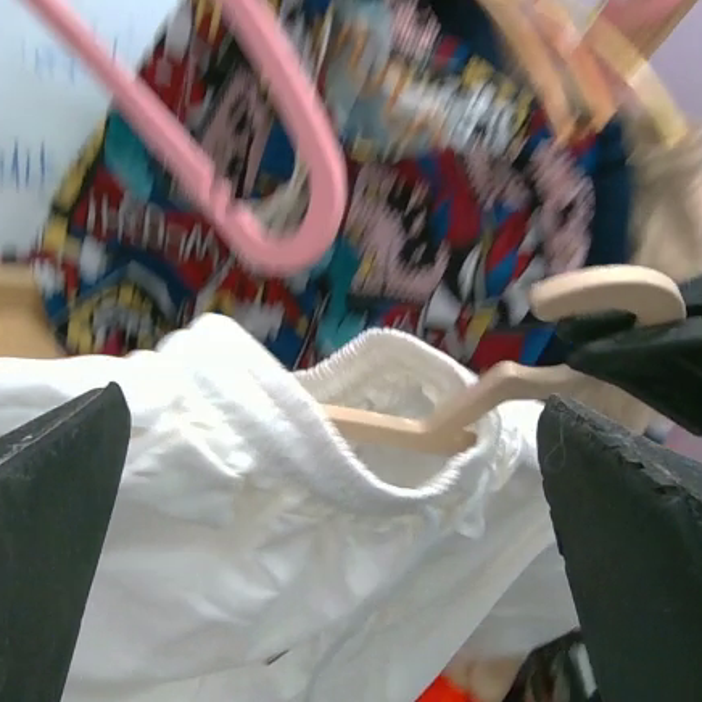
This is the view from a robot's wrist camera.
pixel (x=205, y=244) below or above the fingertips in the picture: Above.
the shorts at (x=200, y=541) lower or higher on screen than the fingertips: Lower.
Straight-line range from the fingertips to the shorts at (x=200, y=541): 148 millimeters.
